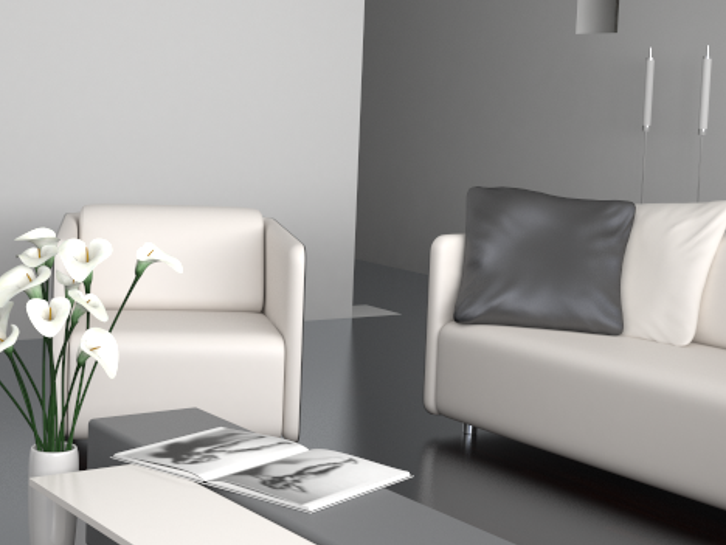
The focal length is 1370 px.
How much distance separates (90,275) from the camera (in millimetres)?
2855

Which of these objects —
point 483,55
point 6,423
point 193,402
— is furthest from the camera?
point 483,55

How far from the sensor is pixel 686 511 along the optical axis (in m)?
3.88

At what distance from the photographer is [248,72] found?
6369 mm

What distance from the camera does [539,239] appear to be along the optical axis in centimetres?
455

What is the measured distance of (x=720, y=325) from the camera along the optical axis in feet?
14.3

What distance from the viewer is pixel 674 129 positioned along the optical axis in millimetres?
6956

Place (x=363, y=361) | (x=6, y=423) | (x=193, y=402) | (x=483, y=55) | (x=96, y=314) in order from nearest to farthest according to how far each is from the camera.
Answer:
1. (x=96, y=314)
2. (x=193, y=402)
3. (x=6, y=423)
4. (x=363, y=361)
5. (x=483, y=55)

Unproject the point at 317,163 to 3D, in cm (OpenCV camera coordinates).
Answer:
(-23, -53, 665)

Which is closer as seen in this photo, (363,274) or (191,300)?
(191,300)

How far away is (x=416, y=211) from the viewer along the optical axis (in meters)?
8.74

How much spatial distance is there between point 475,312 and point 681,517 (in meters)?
0.99

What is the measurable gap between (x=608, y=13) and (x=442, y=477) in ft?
13.8

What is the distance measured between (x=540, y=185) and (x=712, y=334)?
3.48 metres

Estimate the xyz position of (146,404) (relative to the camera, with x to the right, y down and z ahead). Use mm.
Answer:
(-647, 393, 4059)

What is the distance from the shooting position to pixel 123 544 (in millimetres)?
2432

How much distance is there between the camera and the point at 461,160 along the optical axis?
8349 mm

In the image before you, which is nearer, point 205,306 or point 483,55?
point 205,306

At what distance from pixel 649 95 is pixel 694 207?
7.79 feet

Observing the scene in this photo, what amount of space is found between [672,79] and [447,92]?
181 cm

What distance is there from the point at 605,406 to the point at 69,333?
174 cm

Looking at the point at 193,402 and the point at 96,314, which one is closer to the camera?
the point at 96,314

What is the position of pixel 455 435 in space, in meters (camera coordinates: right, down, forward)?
(0.30, 0.54, 4.60)
